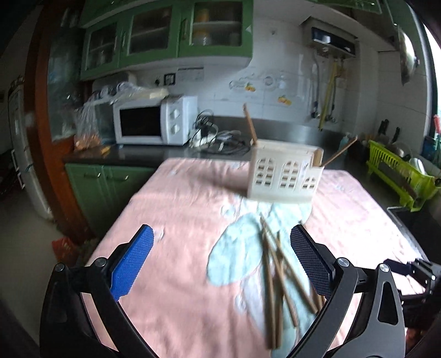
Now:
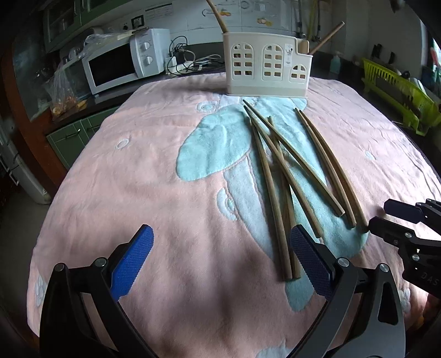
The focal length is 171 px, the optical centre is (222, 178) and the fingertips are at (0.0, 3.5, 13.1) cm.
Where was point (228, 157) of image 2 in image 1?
[244, 270]
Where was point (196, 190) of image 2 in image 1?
[221, 293]
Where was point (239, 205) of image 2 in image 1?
[249, 306]
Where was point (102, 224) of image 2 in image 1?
[150, 305]
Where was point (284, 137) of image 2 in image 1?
[286, 254]
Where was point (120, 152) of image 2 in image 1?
[157, 245]
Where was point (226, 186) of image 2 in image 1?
[242, 292]
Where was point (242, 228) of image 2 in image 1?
[249, 320]
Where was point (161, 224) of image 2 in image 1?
[198, 313]
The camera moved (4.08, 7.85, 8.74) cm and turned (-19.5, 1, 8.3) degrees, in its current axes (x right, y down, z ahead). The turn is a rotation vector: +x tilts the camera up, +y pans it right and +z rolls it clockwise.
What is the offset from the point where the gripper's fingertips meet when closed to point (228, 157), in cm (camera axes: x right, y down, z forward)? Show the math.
Same point in image 1: (244, 270)
Lens distortion: too large to triangulate
Depth ≈ 20.1 cm
Right of the camera = (x − centre x) × depth / focal length = (228 − 222) × 20.1 / 171 = 0.7 cm
Down from the camera = (y − centre y) × depth / focal length = (157 − 178) × 20.1 / 171 = -2.5 cm
Offset = (right, down, depth) − fingertips = (0.7, -2.5, 20.1) − (0.0, 3.5, 13.1) = (0.7, -6.0, 7.0) cm
Between the fingers? no
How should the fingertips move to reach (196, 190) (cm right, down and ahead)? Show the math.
Same point in image 1: (221, 293)
Lens distortion: too large to triangulate
Depth ≈ 17.1 cm
Right of the camera = (x − centre x) × depth / focal length = (196 − 222) × 17.1 / 171 = -2.6 cm
Down from the camera = (y − centre y) × depth / focal length = (190 − 178) × 17.1 / 171 = 1.2 cm
Offset = (right, down, depth) − fingertips = (-2.6, 1.2, 17.1) − (0.0, 3.5, 13.1) = (-2.6, -2.3, 4.0) cm
Between the fingers? no
